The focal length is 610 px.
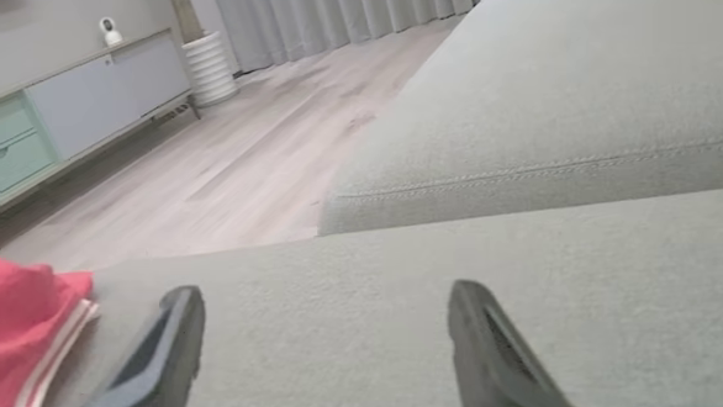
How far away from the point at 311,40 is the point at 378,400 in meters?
3.99

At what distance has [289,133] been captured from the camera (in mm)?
2349

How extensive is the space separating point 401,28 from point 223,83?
113.5 centimetres

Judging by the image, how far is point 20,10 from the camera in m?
2.77

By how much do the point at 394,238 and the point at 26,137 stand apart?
2321 millimetres

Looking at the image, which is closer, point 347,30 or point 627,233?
point 627,233

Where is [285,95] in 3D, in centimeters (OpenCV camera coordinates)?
(-38.5, -53.8, 308.4)

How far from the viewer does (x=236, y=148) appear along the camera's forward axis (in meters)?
2.42

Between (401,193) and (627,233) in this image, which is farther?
(401,193)

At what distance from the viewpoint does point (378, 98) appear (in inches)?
95.62

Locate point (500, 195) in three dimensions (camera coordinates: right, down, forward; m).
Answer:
(0.124, -0.006, 0.562)

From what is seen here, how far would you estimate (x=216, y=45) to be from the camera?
350.6 centimetres

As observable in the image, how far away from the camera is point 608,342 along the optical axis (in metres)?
0.25

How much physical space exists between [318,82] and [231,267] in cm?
273.5

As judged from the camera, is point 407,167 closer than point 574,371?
No

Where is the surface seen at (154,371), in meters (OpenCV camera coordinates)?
(-0.029, 0.024, 0.083)

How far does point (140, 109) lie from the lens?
287.6 cm

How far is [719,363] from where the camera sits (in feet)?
0.72

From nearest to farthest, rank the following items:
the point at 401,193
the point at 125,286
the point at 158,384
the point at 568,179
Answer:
1. the point at 158,384
2. the point at 125,286
3. the point at 568,179
4. the point at 401,193

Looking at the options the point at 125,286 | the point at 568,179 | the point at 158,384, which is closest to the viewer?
the point at 158,384

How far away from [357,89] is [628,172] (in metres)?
2.25

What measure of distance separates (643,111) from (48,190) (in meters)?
2.81

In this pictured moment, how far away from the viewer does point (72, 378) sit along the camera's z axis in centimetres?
35.7
